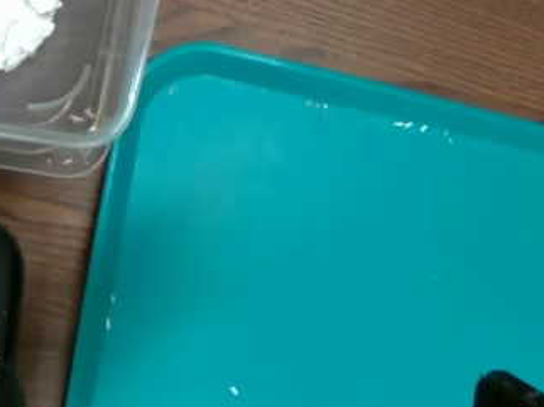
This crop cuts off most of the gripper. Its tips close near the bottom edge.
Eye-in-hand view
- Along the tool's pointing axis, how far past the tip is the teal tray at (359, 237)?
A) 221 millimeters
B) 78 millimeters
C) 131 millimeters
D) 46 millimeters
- A) 221 millimeters
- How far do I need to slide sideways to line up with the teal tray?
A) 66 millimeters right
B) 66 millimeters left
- A) 66 millimeters right
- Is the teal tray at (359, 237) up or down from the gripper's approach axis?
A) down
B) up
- A) down
